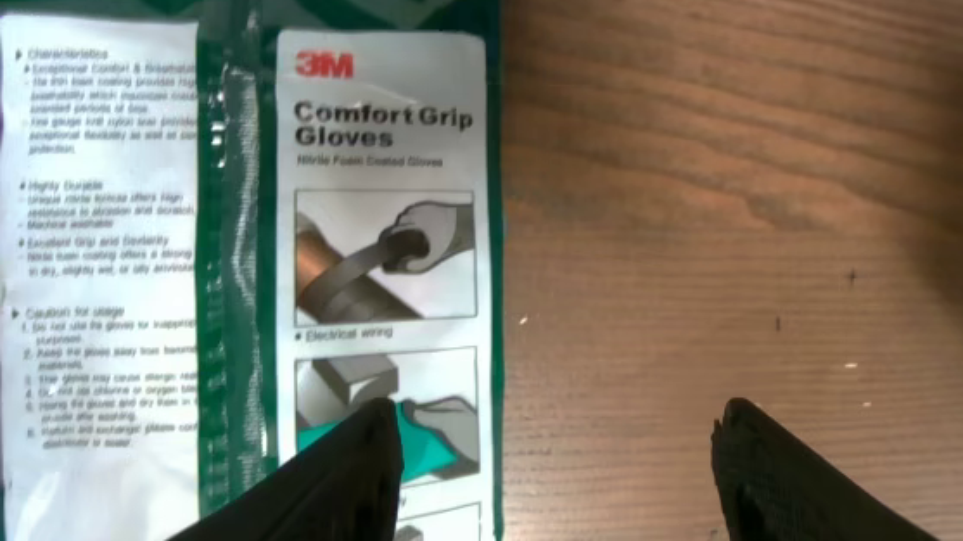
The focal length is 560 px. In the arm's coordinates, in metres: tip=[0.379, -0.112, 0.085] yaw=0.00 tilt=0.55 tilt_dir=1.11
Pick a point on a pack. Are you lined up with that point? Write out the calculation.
Pack: at (251, 237)
Where the gripper would land: (484, 347)
Offset right in the picture ~ -0.065 m
Offset up in the picture ~ 0.033 m
Picture right, in the arm's axes = (cos(yaw), sin(yaw)) = (cos(0.00), sin(0.00)) = (1.000, 0.000)
Picture up, in the arm's axes = (-sin(yaw), cos(yaw)) = (0.000, 1.000)
Move = offset right * picture right + offset up * picture up = -0.065 * (1.000, 0.000) + 0.033 * (0.000, 1.000) = (-0.065, 0.033) m
Goal = tip + move = (0.379, -0.112) + (-0.065, 0.033) = (0.314, -0.079) m
Distance to move = sqrt((-0.065)**2 + 0.033**2) = 0.073 m
Lined up (within 0.02 m)? 0.073 >= 0.02, so no
